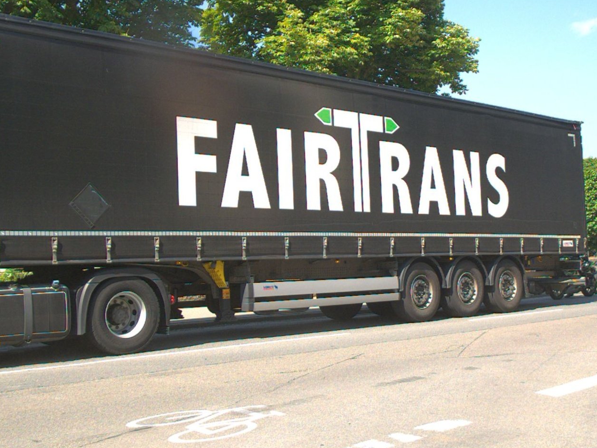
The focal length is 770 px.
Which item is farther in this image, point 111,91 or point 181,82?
point 181,82

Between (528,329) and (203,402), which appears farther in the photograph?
(528,329)

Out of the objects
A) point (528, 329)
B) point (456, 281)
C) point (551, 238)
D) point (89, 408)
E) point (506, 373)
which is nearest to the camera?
point (89, 408)

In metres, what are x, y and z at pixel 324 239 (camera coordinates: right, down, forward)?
(0.42, 0.23, 12.24)

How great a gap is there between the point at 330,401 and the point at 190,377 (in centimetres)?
184

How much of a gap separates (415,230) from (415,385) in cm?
604

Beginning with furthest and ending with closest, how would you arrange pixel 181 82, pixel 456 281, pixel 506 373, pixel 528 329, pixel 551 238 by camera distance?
pixel 551 238 → pixel 456 281 → pixel 528 329 → pixel 181 82 → pixel 506 373

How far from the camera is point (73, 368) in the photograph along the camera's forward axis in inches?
352

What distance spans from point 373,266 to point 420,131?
2.49 metres

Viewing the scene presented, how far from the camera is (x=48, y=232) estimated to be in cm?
954

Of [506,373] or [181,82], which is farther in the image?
[181,82]

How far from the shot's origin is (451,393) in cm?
740

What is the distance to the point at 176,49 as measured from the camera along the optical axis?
10.8 meters

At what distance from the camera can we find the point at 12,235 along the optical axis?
9.27 metres

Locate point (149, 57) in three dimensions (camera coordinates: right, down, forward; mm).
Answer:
(-2036, -2165, 10635)

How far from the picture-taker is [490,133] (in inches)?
607

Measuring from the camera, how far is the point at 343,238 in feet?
41.9

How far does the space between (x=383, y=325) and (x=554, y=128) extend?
6.87m

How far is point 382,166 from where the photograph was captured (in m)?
13.4

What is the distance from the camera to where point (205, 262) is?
37.4 ft

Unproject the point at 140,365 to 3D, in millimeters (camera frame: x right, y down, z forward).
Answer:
(-1847, 1579, 9040)

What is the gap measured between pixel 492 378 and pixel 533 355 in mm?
1658

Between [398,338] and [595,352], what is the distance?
2780mm
